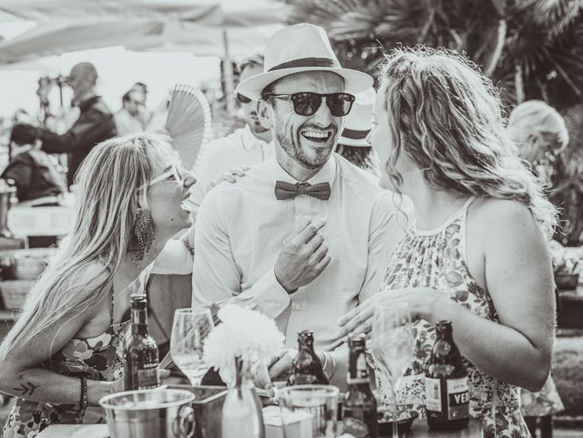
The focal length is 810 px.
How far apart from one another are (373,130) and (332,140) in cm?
59

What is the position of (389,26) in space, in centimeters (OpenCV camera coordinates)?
(96, -188, 790)

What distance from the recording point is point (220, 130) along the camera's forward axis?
7.09 m

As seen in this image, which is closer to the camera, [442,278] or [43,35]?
[442,278]

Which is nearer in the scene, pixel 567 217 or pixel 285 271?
pixel 285 271

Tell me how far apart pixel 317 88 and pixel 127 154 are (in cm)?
85

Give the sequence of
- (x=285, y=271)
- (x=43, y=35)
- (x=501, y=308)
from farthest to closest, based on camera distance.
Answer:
(x=43, y=35) > (x=285, y=271) > (x=501, y=308)

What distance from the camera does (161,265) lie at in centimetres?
346

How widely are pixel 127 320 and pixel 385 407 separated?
3.06ft

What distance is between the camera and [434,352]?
79.3 inches

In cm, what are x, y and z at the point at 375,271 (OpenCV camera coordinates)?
(33, 21, 319)

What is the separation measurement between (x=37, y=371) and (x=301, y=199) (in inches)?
49.7

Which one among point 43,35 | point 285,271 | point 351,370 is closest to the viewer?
point 351,370

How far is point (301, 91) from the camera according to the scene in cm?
323

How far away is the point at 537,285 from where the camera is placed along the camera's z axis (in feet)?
7.12

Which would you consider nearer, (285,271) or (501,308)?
(501,308)

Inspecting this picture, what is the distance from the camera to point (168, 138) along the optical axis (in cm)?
333

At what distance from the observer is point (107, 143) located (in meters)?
2.89

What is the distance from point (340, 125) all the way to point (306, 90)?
0.65ft

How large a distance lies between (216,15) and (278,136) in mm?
3974

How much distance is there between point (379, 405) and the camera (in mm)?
2346

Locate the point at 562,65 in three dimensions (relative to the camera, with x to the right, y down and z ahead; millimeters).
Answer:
(2688, -1522, 7992)

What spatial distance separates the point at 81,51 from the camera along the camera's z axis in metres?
7.34
